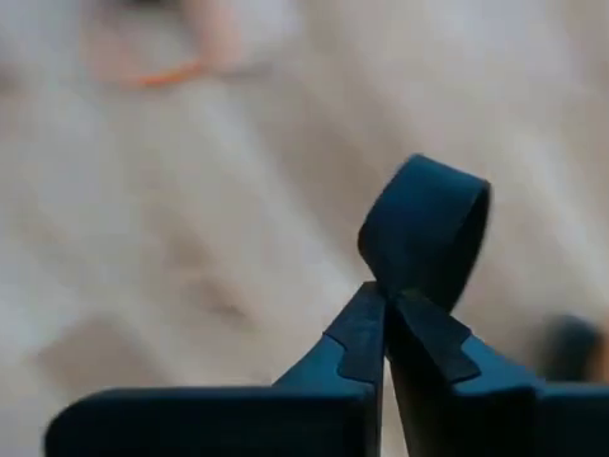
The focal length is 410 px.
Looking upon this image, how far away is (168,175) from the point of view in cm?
17.3

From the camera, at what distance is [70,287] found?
0.599 feet

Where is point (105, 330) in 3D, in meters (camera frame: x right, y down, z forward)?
(-0.084, 0.044, 0.186)

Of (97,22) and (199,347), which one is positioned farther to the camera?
(199,347)

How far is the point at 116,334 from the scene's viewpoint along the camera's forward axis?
7.32 inches

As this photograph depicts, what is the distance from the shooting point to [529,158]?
167mm

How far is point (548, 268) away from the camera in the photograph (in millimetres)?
175

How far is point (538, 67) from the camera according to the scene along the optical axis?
161mm

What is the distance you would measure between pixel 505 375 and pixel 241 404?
4.3cm

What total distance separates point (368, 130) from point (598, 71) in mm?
101

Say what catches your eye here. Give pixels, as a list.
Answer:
- small dark rubber band [425,235]

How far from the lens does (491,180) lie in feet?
0.556

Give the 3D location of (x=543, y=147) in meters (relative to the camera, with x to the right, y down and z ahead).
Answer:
(0.103, -0.035, 0.166)

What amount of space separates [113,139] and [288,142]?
0.227 ft

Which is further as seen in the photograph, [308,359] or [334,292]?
[334,292]

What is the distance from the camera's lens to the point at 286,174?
17.2 centimetres

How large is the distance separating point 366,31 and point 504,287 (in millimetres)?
125
